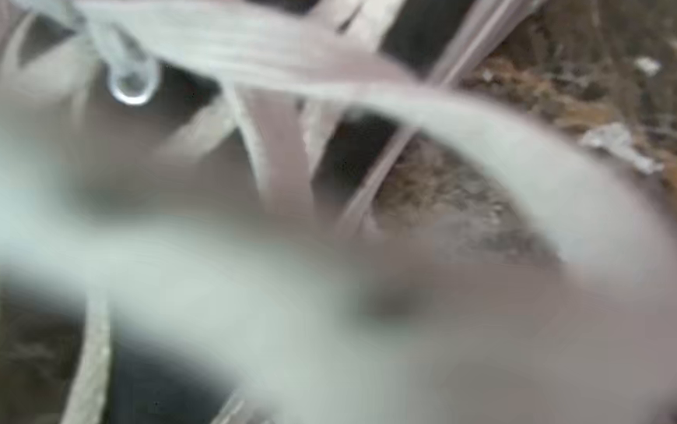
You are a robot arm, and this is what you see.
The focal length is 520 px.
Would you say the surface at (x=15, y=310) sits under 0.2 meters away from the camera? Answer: Yep.
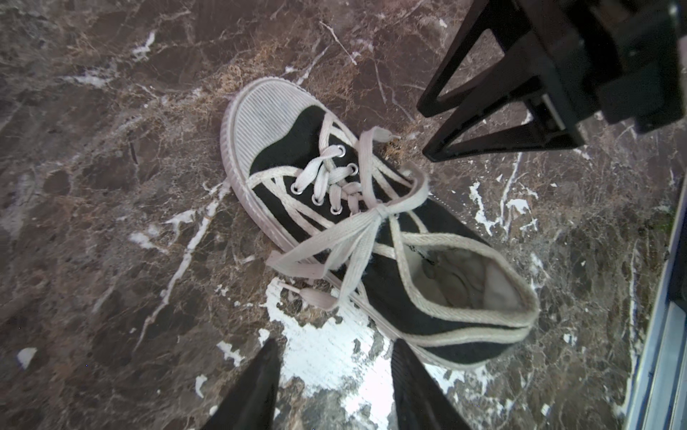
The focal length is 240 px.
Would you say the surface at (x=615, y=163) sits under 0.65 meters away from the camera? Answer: Yep.
